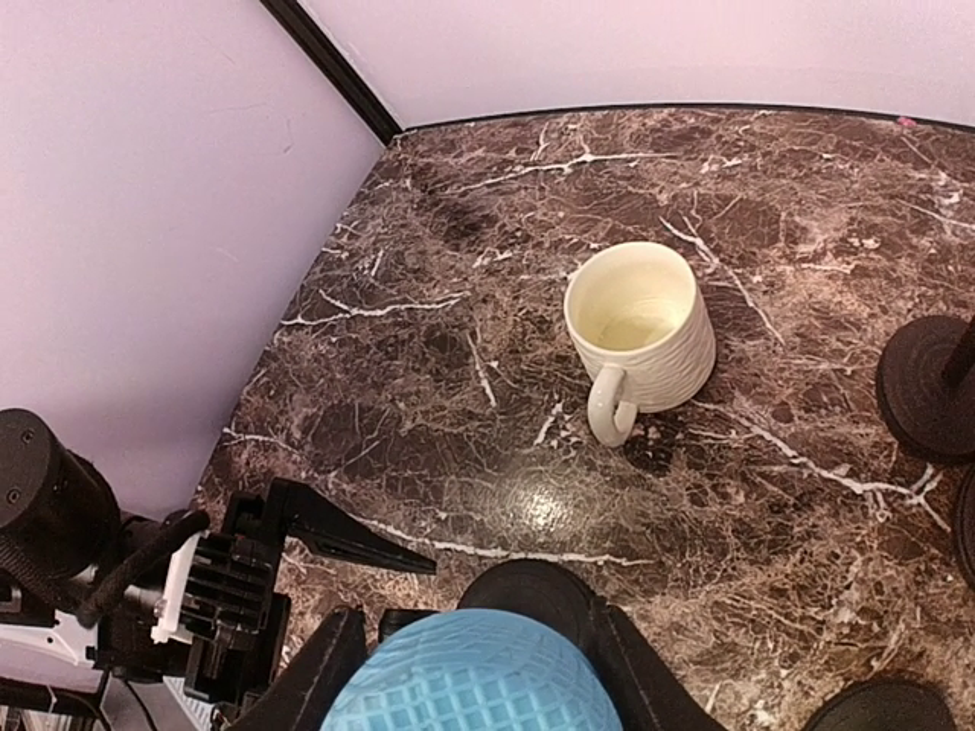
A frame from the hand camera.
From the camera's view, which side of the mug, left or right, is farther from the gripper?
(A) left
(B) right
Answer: B
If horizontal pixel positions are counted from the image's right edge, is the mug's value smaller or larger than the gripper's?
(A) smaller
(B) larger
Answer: A
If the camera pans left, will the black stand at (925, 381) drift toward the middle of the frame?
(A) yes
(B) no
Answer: B
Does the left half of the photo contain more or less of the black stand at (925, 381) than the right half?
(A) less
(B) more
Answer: A
